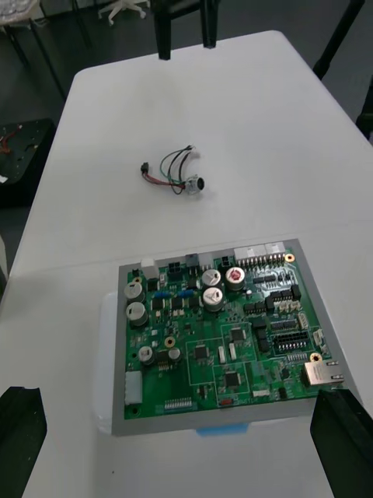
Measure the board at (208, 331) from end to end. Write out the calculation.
True size ≈ 17.0 cm
Endpoints: (126, 340), (318, 320)
Size in pixels = sqrt((318 - 126)^2 + (340 - 320)^2) = 193 px
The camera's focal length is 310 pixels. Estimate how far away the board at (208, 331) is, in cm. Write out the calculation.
Distance from the camera = focal length * true size / size in pixels = 310 * 17.0 / 193 = 27.3 cm
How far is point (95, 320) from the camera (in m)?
0.454
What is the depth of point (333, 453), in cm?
8.7
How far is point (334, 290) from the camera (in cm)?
42.9
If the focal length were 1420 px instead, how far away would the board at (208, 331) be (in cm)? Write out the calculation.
Distance from the camera = focal length * true size / size in pixels = 1420 * 17.0 / 193 = 125.1 cm
